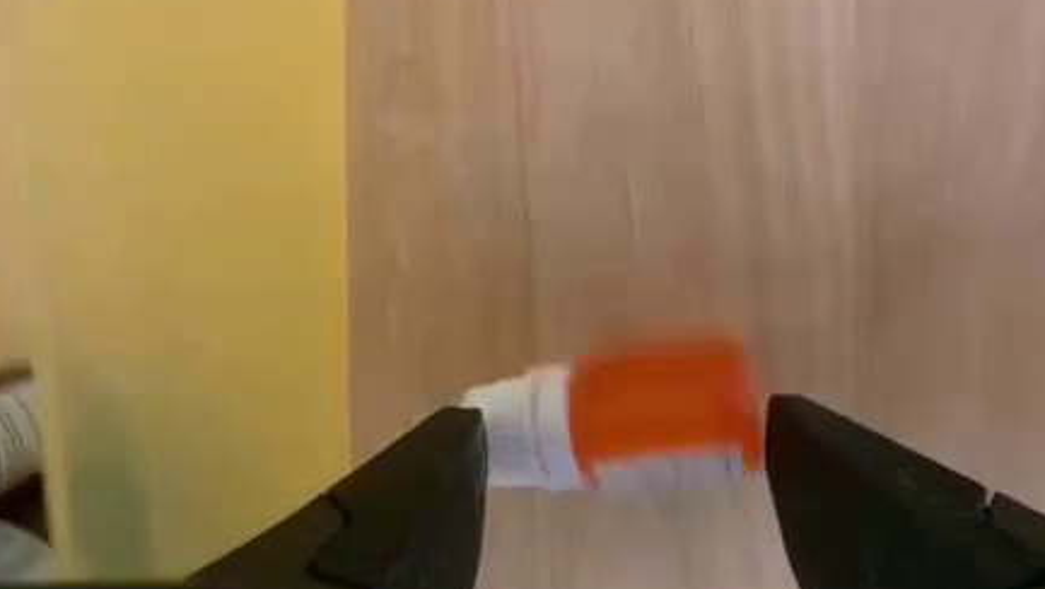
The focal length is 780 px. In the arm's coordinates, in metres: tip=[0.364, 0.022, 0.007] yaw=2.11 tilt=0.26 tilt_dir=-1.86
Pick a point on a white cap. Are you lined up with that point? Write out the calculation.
White cap: pixel (520, 430)
Going straight down, the gripper lands at: (629, 422)
Error right in the picture ≈ -0.015 m
Error up in the picture ≈ 0.000 m
Picture right, in the arm's axes = (cos(yaw), sin(yaw)) = (cos(2.11), sin(2.11)) = (-0.513, 0.858)
Picture up, in the arm's axes = (-sin(yaw), cos(yaw)) = (-0.858, -0.513)
Move = error right · picture right + error up · picture up = -0.015 · (-0.513, 0.858) + 0.000 · (-0.858, -0.513) = (0.008, -0.013) m
Goal = tip + move = (0.364, 0.022) + (0.008, -0.013) = (0.372, 0.009) m
Length of the move = √(0.008² + (-0.013)²) = 0.015 m
Lined up (within 0.02 m)? 0.015 < 0.02, so yes
